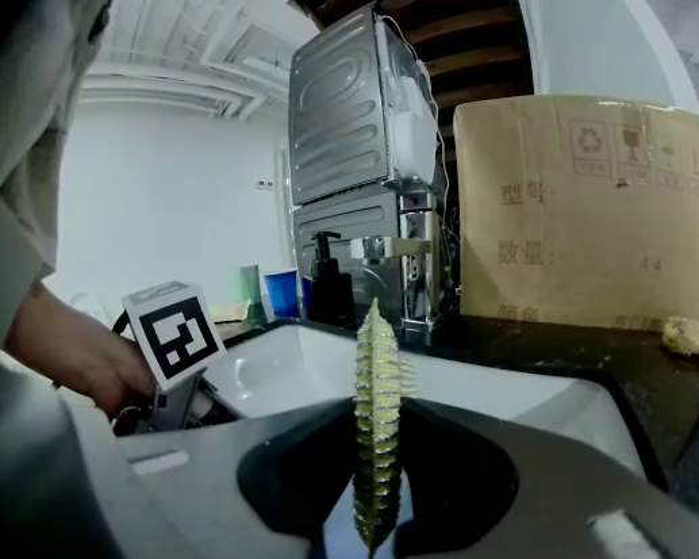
[INFO] depth of the surface at (354, 142) (inches): 24
[INFO] depth of the surface at (231, 366) (inches): 11
[INFO] depth of the surface at (417, 267) (inches): 10
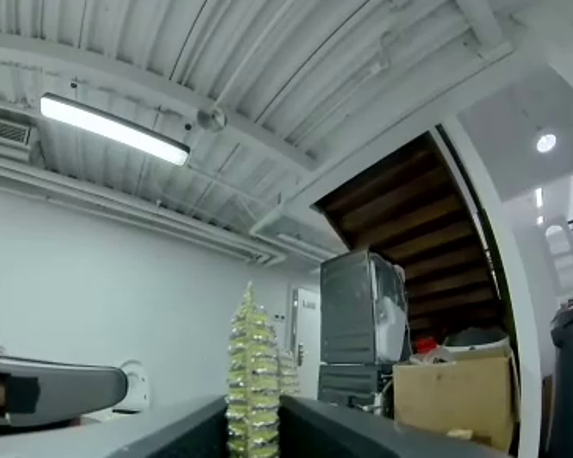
[INFO] depth of the surface at (391, 353) (inches): 54
[INFO] depth of the surface at (63, 345) (inches): 59
[INFO] depth of the surface at (401, 127) (inches): 64
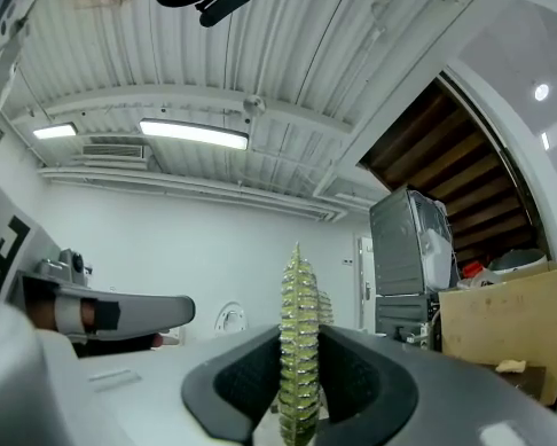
[INFO] depth of the surface at (370, 297) (inches): 105
[INFO] depth of the surface at (229, 245) (inches): 103
[INFO] depth of the surface at (366, 295) (inches): 106
